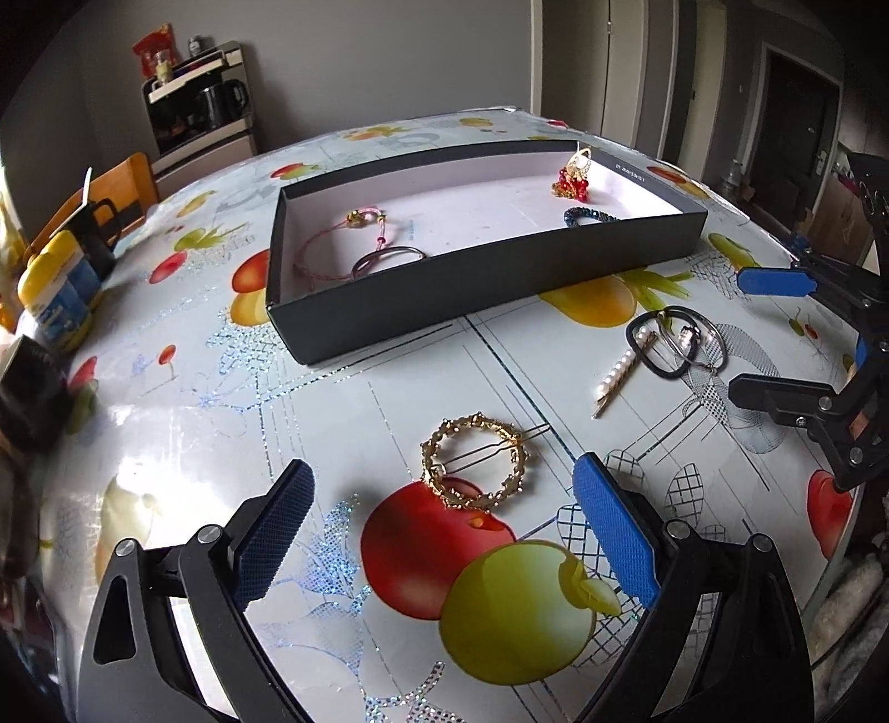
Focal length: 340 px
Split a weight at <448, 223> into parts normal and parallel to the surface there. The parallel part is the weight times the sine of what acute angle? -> roughly 0°
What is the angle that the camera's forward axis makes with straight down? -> roughly 39°
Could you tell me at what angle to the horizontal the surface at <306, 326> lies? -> roughly 87°
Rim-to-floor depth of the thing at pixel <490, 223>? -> roughly 37 millimetres
